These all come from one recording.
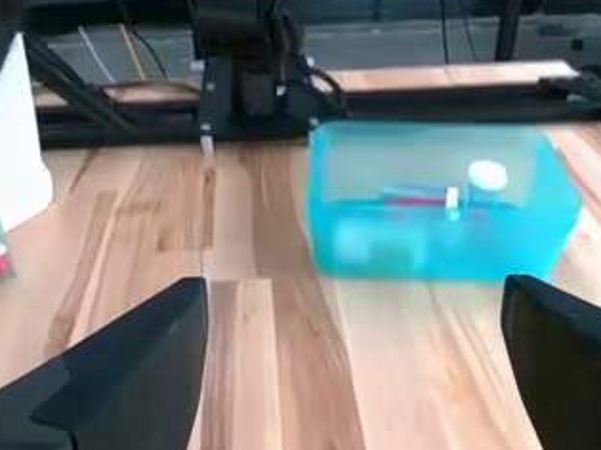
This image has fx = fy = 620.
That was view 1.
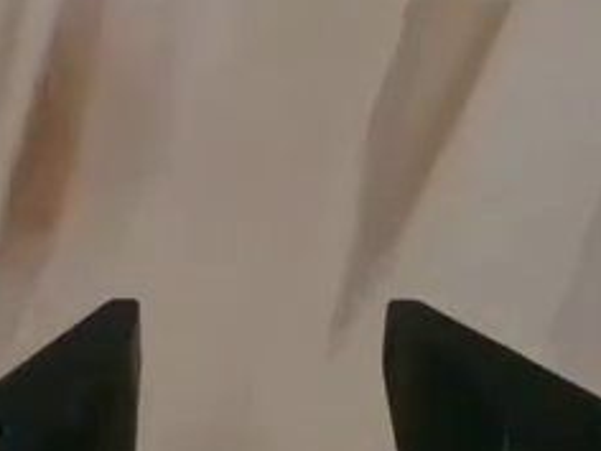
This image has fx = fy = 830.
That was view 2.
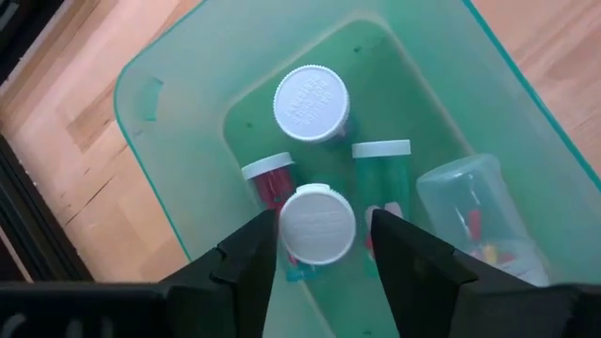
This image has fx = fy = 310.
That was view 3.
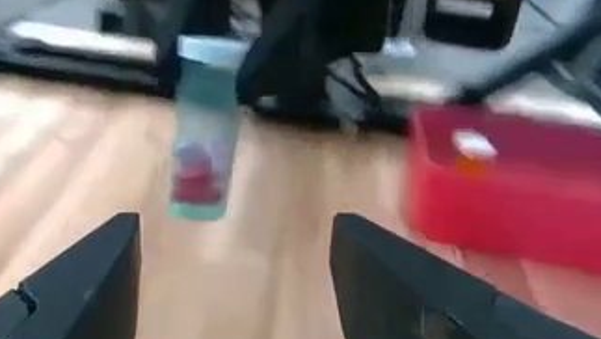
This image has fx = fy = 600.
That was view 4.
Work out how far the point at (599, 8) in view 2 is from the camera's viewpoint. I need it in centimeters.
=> 27.9 cm
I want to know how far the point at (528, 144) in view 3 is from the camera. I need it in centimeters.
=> 14.8 cm
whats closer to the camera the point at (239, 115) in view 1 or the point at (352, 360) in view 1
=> the point at (352, 360) in view 1
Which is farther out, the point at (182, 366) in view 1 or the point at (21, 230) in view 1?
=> the point at (21, 230) in view 1
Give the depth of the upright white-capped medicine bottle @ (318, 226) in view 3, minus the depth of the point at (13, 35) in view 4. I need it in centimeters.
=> -60.5 cm
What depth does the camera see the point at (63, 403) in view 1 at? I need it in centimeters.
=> 6.4 cm
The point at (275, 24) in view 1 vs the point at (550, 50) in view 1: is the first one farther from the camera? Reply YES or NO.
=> NO
